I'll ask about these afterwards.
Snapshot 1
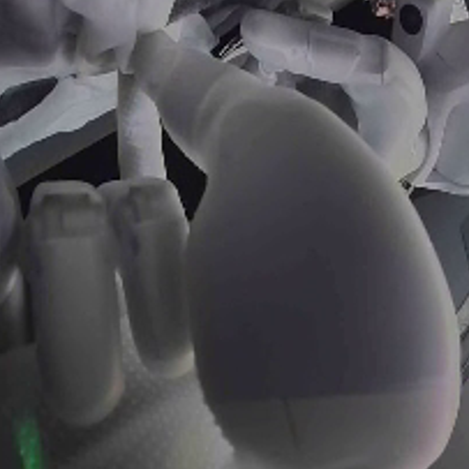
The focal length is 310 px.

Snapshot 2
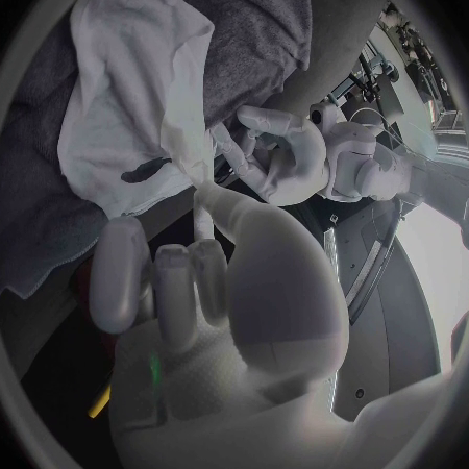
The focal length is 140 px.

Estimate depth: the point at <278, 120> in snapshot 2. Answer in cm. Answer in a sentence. The estimated depth of the point at <278, 120> in snapshot 2 from the camera is 14.0 cm.
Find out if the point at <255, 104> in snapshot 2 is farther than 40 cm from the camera nope
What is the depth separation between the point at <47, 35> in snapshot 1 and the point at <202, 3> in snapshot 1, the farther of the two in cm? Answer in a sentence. Compared with the point at <47, 35> in snapshot 1, the point at <202, 3> in snapshot 1 is farther from the lens by 5.6 cm.
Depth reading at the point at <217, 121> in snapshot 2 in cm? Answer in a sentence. The distance between the lens and the point at <217, 121> in snapshot 2 is 14.5 cm.
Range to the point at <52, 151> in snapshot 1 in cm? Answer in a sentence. Looking through the camera, the point at <52, 151> in snapshot 1 is about 29.3 cm away.
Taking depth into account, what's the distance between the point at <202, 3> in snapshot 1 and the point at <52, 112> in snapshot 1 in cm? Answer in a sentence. The actual distance between the point at <202, 3> in snapshot 1 and the point at <52, 112> in snapshot 1 is close to 9.2 cm.
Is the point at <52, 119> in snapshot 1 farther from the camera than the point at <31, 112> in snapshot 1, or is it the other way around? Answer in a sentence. Of the two, the point at <52, 119> in snapshot 1 and the point at <31, 112> in snapshot 1, the farther is the point at <52, 119> in snapshot 1.
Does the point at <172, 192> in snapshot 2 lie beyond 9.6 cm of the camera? yep
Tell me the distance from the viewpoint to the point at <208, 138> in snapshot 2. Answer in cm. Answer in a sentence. The distance from the camera to the point at <208, 138> in snapshot 2 is 15.3 cm.
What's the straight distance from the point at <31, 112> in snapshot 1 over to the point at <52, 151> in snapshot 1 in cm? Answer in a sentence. The estimated distance from the point at <52, 151> in snapshot 1 to the point at <31, 112> in snapshot 1 is 20.3 cm.
